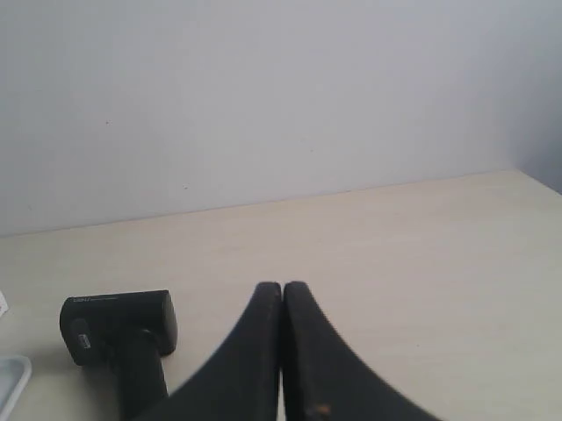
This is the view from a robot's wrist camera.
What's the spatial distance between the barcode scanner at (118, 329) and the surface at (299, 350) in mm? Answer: ~355 millimetres
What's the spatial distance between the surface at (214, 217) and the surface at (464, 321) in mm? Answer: ~401 millimetres
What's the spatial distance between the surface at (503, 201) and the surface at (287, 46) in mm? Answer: ~381 millimetres
